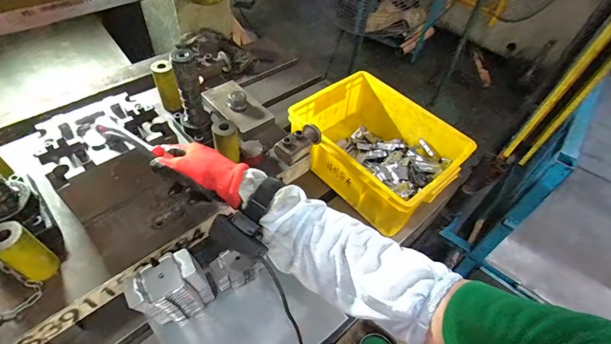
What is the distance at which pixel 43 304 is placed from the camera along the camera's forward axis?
1.458 feet

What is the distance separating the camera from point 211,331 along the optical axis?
55.8 cm

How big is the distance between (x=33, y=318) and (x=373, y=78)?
0.80 m

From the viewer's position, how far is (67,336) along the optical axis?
52.5 cm

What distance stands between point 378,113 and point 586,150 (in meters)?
0.90

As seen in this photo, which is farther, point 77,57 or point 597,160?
point 597,160

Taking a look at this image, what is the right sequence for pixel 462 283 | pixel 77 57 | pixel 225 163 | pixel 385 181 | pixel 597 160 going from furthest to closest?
pixel 597 160, pixel 77 57, pixel 385 181, pixel 225 163, pixel 462 283

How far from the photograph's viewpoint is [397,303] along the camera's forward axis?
0.31 m

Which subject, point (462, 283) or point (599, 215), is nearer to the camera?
point (462, 283)

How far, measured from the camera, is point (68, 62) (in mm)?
1091

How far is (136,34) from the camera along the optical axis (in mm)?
1276

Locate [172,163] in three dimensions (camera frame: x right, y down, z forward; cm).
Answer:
(-16.6, -1.1, 41.6)

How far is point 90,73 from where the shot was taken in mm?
1100

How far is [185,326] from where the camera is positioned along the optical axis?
0.56 meters

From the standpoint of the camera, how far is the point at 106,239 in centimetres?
51.1

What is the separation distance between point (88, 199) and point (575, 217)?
1.45 metres

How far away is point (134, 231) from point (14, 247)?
146 mm

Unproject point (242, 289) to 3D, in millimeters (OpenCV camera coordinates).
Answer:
(-113, 211, 604)

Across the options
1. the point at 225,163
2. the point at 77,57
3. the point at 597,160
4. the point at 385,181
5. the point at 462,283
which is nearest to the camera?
the point at 462,283

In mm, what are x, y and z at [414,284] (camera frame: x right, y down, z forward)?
(101, 104, 310)

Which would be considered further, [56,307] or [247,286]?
[247,286]

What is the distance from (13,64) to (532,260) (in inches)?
68.50

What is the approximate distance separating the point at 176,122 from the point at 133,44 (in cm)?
86.2
